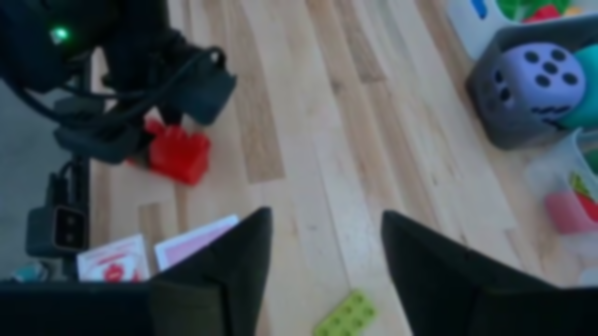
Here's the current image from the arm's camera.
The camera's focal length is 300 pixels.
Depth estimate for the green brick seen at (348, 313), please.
Approximately 0.318 m.
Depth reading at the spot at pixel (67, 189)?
The spot at pixel (67, 189) sits about 0.332 m away.
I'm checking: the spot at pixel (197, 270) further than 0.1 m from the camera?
No
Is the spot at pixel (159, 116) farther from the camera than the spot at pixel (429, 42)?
No
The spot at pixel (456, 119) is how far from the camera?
It's roughly 0.413 m from the lens.
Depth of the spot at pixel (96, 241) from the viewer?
0.335 m.
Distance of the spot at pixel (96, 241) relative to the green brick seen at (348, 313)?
I'd say 0.287 m.
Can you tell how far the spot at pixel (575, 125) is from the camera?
That's 0.381 m.
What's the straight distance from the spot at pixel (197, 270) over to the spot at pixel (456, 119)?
0.432 m
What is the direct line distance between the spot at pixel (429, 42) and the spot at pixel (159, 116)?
The distance is about 0.403 m.
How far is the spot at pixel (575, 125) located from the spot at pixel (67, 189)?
Approximately 0.613 m.
